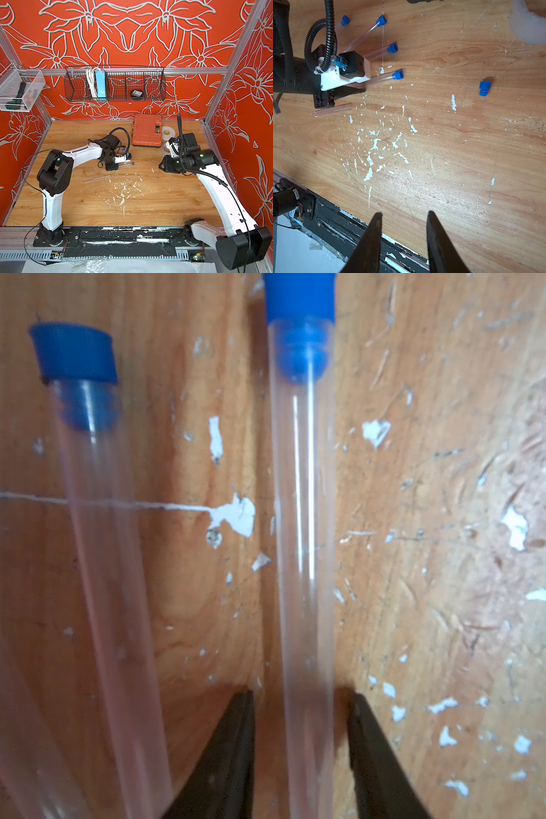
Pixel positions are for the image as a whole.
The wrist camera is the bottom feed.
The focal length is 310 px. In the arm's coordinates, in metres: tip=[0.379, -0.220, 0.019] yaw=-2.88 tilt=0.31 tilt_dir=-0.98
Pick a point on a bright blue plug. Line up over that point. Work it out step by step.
Bright blue plug: at (301, 301)
Where the gripper would land: (305, 709)
Error right in the picture ≈ 0.000 m
Error up in the picture ≈ 0.103 m
Picture right, in the arm's axes = (cos(yaw), sin(yaw)) = (cos(-2.88), sin(-2.88)) = (-0.966, -0.259)
Picture up, in the arm's axes = (-sin(yaw), cos(yaw)) = (0.259, -0.966)
Move = error right * picture right + error up * picture up = 0.000 * (-0.966, -0.259) + 0.103 * (0.259, -0.966) = (0.027, -0.099) m
Target = tip + move = (0.379, -0.220) + (0.027, -0.099) = (0.406, -0.319) m
Distance to move = sqrt(0.027^2 + (-0.099)^2) = 0.103 m
Lined up to begin with (within 0.02 m)? 0.103 >= 0.02, so no
